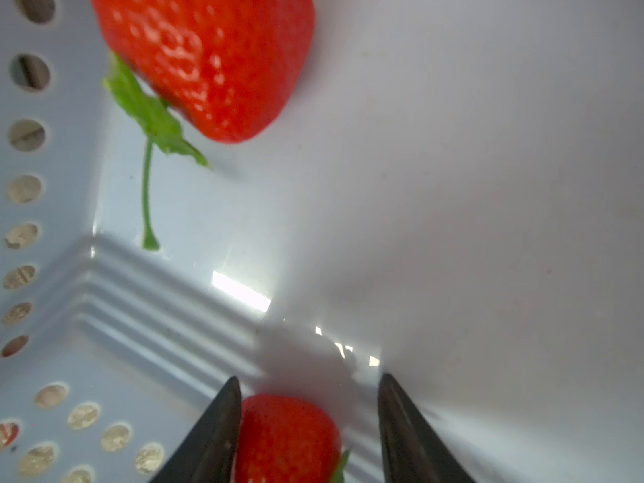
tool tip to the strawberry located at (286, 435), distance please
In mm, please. 15 mm.
